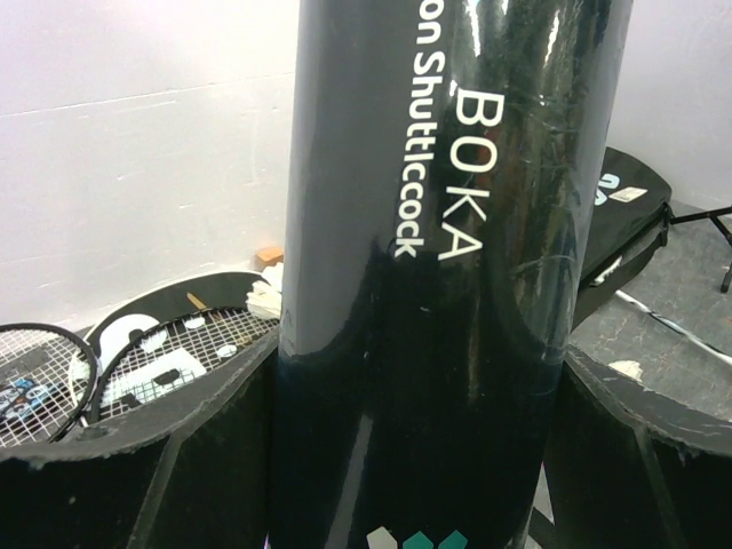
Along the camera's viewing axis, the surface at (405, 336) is 8 cm out.
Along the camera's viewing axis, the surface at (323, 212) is 9 cm out.
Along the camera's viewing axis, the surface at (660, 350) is 47 cm out.
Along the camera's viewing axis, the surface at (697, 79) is 71 cm out.
